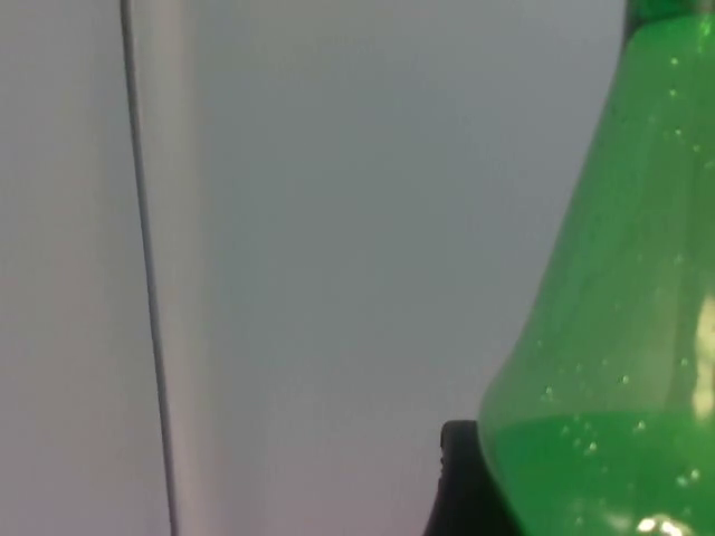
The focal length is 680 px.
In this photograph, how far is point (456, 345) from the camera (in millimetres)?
283

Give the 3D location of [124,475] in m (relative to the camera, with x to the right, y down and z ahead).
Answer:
(-0.080, 0.066, 0.234)

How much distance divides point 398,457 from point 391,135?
135 millimetres

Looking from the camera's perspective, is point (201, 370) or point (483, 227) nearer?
point (201, 370)

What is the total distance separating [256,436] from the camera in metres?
0.25

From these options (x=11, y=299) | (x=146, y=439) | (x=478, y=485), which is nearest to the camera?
(x=478, y=485)

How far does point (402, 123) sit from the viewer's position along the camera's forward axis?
25.7cm

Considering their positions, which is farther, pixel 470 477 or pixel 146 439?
pixel 146 439

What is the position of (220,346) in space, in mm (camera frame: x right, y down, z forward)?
(-51, 24, 249)

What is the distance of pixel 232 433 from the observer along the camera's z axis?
0.25 metres

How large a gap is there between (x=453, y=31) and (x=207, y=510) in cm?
19.5

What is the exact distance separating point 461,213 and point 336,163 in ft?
0.18

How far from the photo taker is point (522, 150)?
0.27 m

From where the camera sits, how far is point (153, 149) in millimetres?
234

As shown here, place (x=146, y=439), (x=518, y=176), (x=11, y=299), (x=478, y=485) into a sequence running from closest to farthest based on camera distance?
(x=478, y=485), (x=11, y=299), (x=146, y=439), (x=518, y=176)

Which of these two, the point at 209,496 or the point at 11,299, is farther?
the point at 209,496

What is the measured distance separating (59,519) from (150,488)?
30mm

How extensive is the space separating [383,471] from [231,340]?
92 millimetres

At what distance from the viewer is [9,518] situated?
0.685ft

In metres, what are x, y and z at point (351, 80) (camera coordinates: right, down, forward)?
(-0.004, -0.073, 0.250)

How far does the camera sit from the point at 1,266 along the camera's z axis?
202 mm

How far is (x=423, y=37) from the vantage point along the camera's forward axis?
252mm

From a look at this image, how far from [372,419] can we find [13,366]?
136mm
